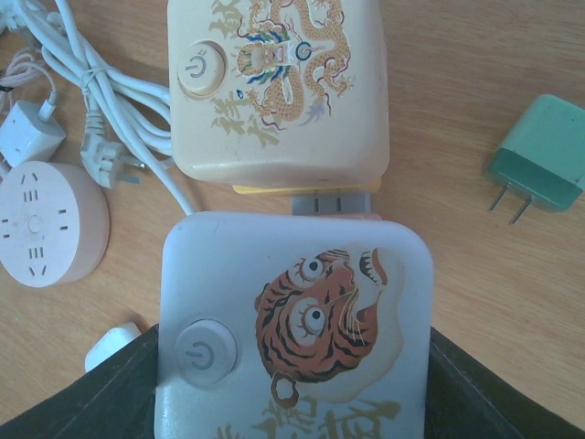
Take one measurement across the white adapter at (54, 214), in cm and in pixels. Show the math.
Physical size ≈ 9.2 cm
Edge pixels: (54, 164), (54, 283)
Size in pixels = 283 - 164 = 119 px
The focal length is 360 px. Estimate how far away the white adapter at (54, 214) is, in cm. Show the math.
Depth = focal length × physical size / size in pixels = 360 × 9.2 / 119 = 27.8 cm
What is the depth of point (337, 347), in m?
0.07
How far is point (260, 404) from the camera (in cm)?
7.3
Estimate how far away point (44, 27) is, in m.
0.25
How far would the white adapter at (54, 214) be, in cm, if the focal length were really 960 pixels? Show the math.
Depth = focal length × physical size / size in pixels = 960 × 9.2 / 119 = 74.2 cm
